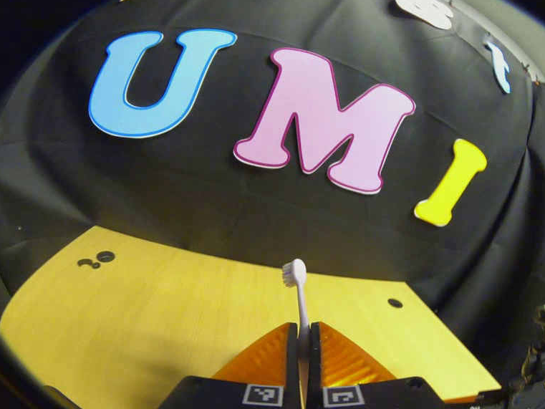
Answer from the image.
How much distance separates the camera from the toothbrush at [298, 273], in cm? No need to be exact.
Roughly 16 centimeters
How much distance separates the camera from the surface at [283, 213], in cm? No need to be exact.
Roughly 54 centimeters
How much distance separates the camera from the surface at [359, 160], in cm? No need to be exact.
Roughly 48 centimeters
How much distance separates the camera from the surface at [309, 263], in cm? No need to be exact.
Roughly 61 centimeters
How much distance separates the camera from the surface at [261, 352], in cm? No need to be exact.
Roughly 10 centimeters
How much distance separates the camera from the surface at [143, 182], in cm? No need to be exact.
Roughly 48 centimeters
